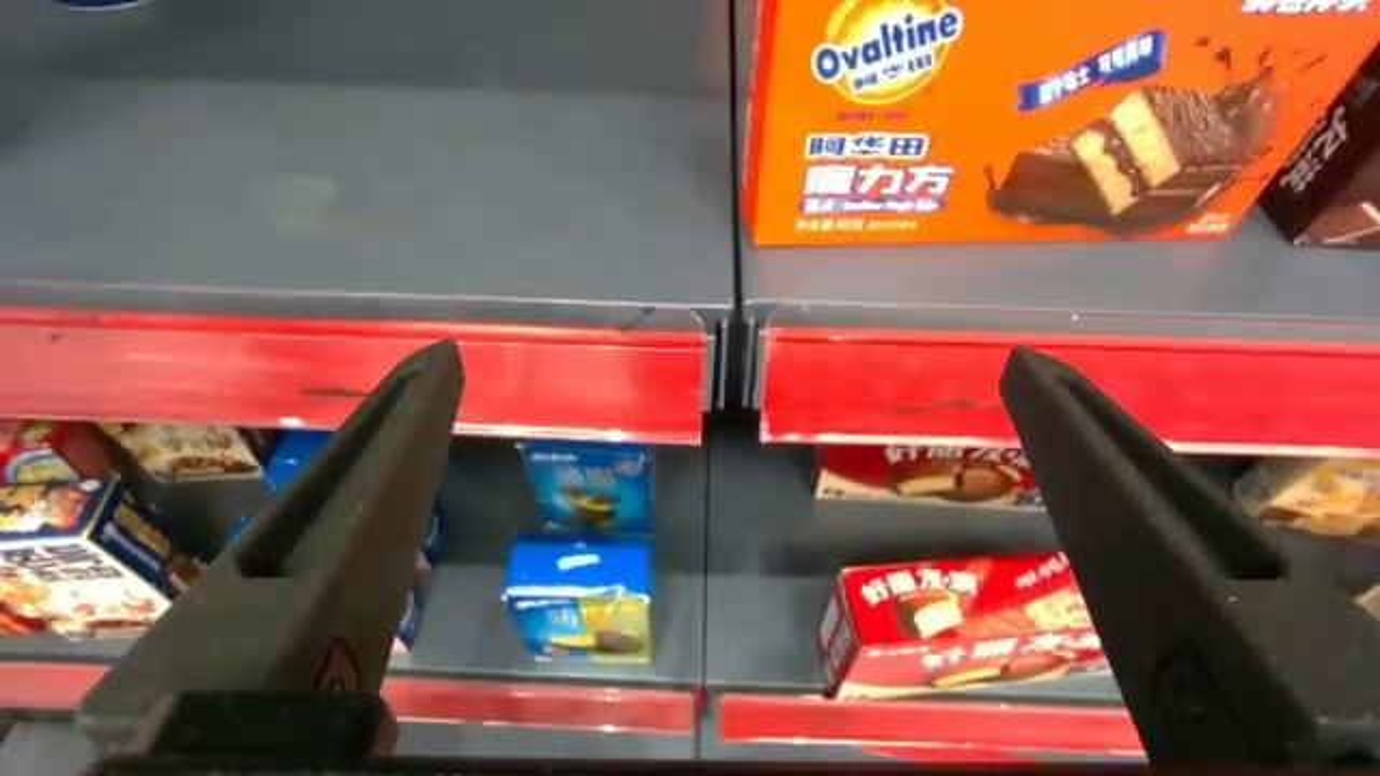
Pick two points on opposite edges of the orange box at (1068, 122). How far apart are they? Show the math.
Physical size ~ 17.4 cm
Endpoints: (749, 122), (1312, 122)
Size in pixels = 1312 - 749 = 563 px
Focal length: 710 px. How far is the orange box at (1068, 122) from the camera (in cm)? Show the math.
Distance = focal length * physical size / size in pixels = 710 * 17.4 / 563 = 21.9 cm
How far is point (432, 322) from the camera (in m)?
0.237
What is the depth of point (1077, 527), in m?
0.102
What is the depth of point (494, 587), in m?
0.597
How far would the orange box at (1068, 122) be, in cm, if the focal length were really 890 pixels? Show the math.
Distance = focal length * physical size / size in pixels = 890 * 17.4 / 563 = 27.5 cm
